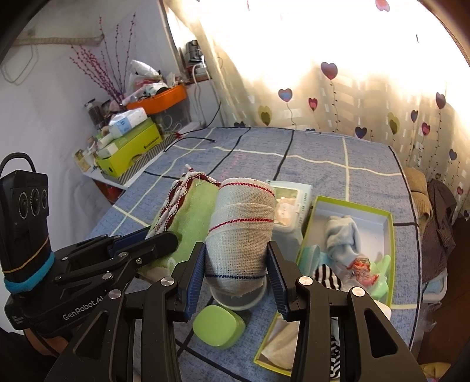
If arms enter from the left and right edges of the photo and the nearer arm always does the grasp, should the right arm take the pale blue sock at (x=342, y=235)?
Yes
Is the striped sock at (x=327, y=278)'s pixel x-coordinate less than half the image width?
No
